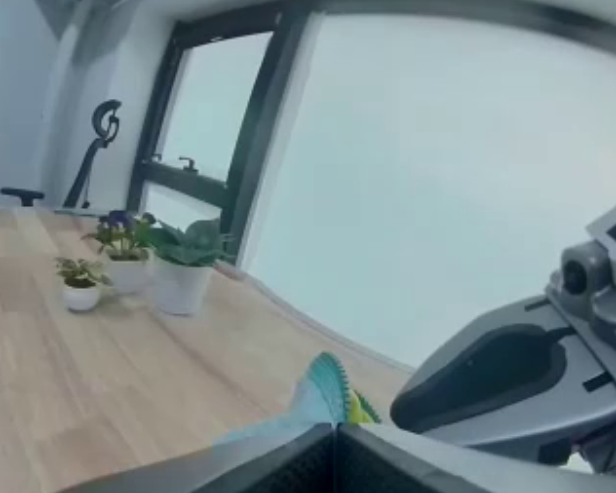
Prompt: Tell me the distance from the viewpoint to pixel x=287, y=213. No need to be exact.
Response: roughly 1.16 metres

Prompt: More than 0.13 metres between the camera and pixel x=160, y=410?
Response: yes

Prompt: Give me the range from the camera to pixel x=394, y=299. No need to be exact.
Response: roughly 0.92 metres

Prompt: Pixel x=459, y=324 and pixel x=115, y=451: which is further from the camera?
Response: pixel x=459, y=324

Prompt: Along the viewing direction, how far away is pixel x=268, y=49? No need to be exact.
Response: roughly 1.11 metres

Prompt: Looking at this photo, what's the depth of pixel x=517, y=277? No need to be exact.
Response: roughly 0.72 metres

